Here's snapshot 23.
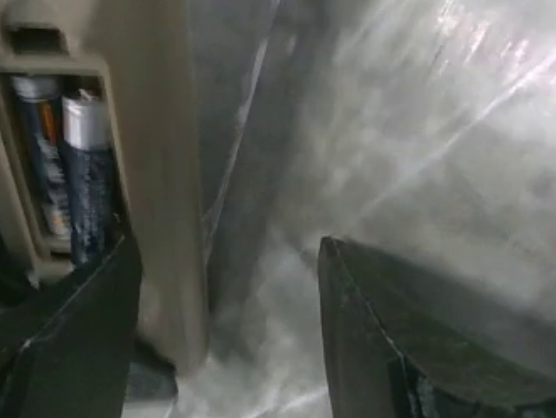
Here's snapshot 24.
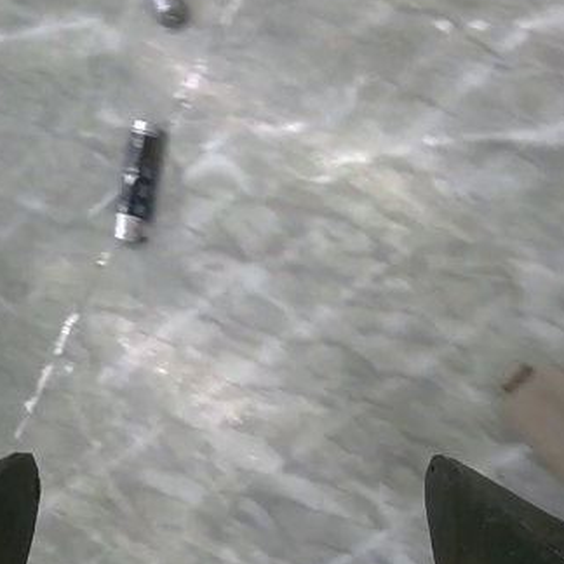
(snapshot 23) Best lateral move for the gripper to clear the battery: right.
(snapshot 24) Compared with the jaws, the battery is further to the left in the image.
